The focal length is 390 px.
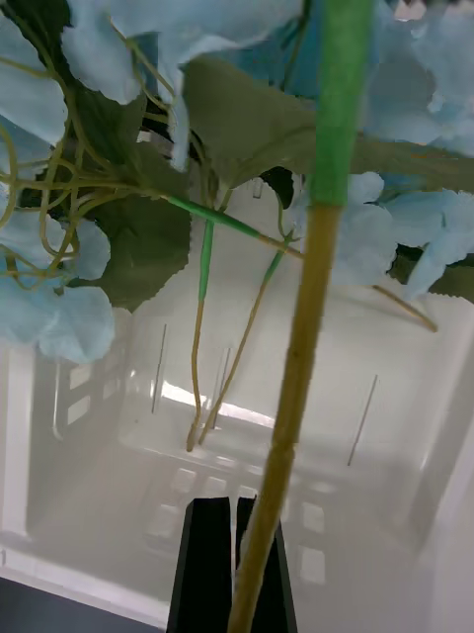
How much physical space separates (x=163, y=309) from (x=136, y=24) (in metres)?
0.21

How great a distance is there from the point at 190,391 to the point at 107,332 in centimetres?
13.6

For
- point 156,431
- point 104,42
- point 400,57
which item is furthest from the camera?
point 156,431

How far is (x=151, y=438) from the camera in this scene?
31.4cm

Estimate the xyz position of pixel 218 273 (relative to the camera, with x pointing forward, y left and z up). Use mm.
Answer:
(279, 12, 31)

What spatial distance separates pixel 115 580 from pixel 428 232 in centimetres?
25.1

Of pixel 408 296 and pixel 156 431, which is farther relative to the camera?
pixel 156 431

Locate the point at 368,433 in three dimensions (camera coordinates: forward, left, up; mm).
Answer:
(283, -98, -86)

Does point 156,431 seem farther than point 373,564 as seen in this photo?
Yes

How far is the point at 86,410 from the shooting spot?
10.27 inches

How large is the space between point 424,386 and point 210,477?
0.563ft

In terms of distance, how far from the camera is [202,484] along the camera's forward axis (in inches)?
11.48

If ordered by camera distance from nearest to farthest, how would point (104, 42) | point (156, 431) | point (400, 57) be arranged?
point (104, 42)
point (400, 57)
point (156, 431)

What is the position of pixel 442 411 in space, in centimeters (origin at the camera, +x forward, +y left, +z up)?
(27.1, -14.6, -6.7)

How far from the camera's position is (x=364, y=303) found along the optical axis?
0.27 m

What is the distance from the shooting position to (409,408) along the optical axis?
0.28m

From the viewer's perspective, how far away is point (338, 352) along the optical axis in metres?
0.28

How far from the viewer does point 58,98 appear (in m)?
0.11

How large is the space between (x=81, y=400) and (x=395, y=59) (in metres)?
0.25

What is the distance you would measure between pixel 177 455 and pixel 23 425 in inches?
5.24

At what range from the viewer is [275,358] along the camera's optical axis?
0.28m

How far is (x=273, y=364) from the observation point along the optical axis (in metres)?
0.28

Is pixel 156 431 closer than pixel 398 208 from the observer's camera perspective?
No
